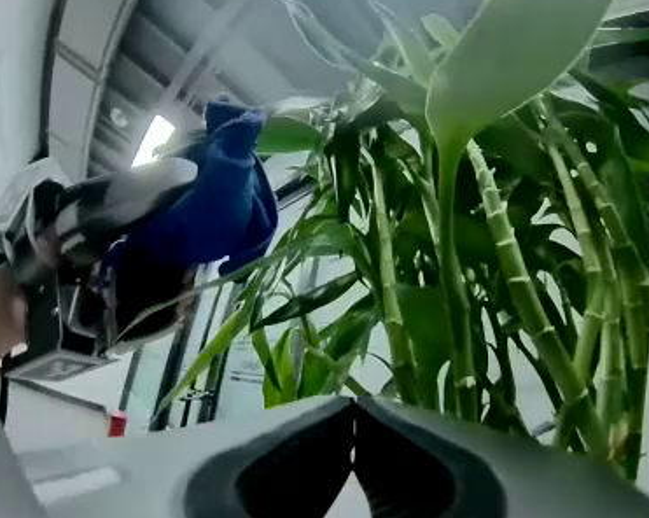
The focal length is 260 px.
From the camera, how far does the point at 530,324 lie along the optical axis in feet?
0.397

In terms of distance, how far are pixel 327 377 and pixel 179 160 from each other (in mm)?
292

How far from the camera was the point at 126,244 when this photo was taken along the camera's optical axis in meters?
0.170

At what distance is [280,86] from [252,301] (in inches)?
92.26

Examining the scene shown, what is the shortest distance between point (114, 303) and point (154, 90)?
298.4cm

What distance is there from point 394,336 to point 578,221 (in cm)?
17.6

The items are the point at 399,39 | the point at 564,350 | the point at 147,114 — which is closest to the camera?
the point at 564,350

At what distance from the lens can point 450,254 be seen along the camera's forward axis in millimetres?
185

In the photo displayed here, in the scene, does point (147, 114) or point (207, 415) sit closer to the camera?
point (207, 415)

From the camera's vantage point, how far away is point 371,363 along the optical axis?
2.464 feet

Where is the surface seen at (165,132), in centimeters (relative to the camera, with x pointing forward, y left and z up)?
(222.0, 152.7, 119.6)

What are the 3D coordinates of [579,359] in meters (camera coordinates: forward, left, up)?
(0.114, -0.159, -0.064)

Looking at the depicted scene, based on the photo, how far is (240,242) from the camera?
18.3 cm

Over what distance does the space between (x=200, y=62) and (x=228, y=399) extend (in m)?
2.557

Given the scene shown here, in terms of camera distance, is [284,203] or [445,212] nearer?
[445,212]

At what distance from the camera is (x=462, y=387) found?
0.504 feet

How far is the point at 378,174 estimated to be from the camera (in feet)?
0.857

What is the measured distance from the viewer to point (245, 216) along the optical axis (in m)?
0.175

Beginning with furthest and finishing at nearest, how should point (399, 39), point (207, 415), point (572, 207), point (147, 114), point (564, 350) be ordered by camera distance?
point (147, 114), point (207, 415), point (399, 39), point (572, 207), point (564, 350)

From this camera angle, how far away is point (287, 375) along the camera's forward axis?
0.316 meters

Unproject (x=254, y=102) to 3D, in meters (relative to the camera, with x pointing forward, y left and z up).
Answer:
(2.209, 0.662, 1.425)

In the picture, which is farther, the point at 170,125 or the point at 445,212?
the point at 170,125

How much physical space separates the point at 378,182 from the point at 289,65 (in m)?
2.223
